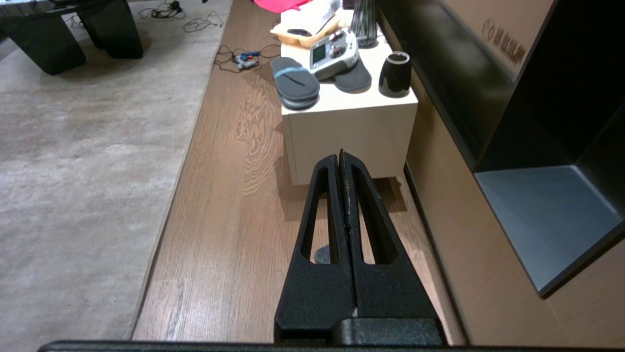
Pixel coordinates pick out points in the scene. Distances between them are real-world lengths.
* **d(the spot at column 120, row 216, the spot at column 312, row 150):** 75.0 centimetres
* **spatial distance the spot at column 140, row 16 to the spot at column 104, row 47:** 66.1 centimetres
* **measured depth of the spot at column 312, row 150:** 95.6 centimetres
* **depth to the spot at column 487, row 290:** 68.7 centimetres
* **range to the spot at column 104, row 47:** 191.7 centimetres
* **range to the spot at column 140, row 16:** 241.1 centimetres
* **viewer distance to the spot at column 489, row 229:** 65.9 centimetres
